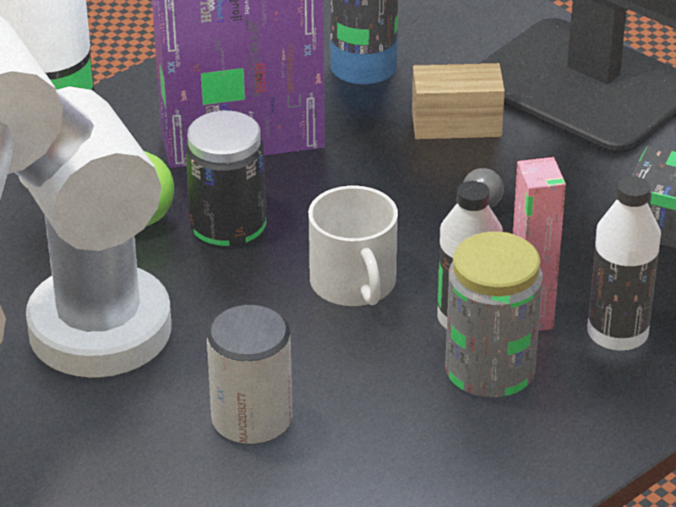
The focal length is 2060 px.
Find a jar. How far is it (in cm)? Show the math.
Pixel: (226, 178)
Endpoints: (222, 111), (230, 245)
Span in the image = √((230 - 222)² + (245 - 111)²) = 134 px
True span ≈ 13.5 cm
Distance = focal length · true span / span in the image = 2060 · 13.5 / 134 = 207.5 cm
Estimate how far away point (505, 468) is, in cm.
184.5
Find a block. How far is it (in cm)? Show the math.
Pixel: (457, 100)
Endpoints: (412, 102), (502, 100)
Span in the image = √((502 - 412)² + (102 - 100)²) = 90 px
True span ≈ 9.7 cm
Distance = focal length · true span / span in the image = 2060 · 9.7 / 90 = 222.0 cm
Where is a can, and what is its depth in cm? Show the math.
Pixel: (250, 373)
Endpoints: (248, 305), (251, 443)
Span in the image = √((251 - 248)² + (443 - 305)²) = 138 px
True span ≈ 12.6 cm
Distance = focal length · true span / span in the image = 2060 · 12.6 / 138 = 188.1 cm
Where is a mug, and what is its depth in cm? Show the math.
Pixel: (352, 259)
Endpoints: (353, 186), (353, 305)
Span in the image = 305 - 186 = 119 px
True span ≈ 11.8 cm
Distance = focal length · true span / span in the image = 2060 · 11.8 / 119 = 204.3 cm
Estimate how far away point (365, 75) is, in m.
2.307
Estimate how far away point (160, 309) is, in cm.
196.1
